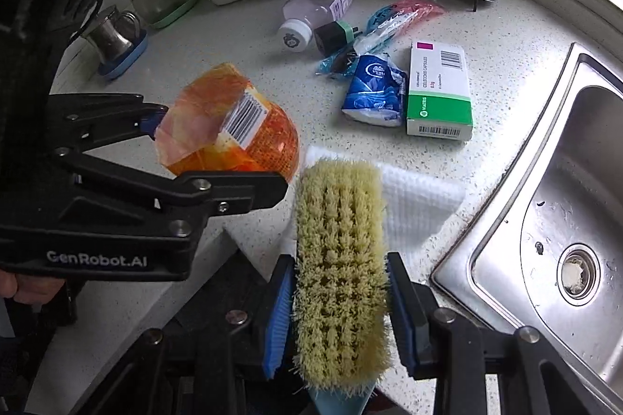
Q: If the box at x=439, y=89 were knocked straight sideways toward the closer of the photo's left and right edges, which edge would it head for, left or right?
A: right
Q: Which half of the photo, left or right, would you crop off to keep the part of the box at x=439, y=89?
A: left
